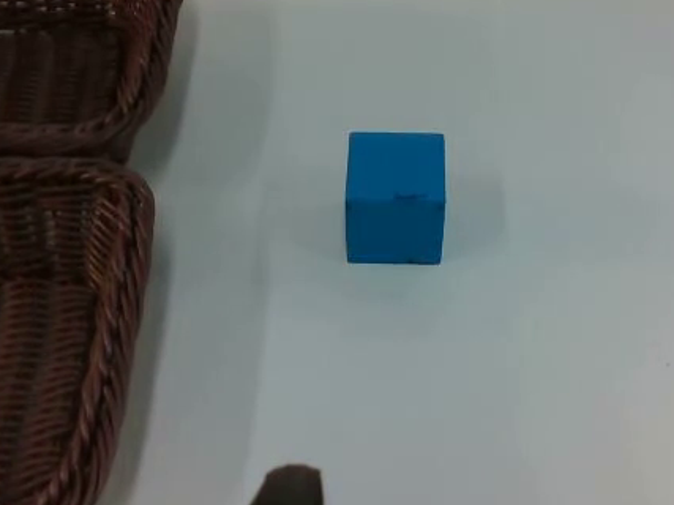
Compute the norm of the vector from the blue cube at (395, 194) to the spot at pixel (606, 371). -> 131 millimeters
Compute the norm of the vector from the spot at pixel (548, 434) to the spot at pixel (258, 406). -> 133 millimeters
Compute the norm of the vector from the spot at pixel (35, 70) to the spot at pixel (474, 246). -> 283 millimeters
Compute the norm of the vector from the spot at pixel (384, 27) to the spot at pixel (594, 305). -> 251 millimeters
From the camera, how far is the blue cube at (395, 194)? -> 464 millimeters
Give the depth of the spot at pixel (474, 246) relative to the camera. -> 505 millimeters
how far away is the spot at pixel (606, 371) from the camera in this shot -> 451 millimeters
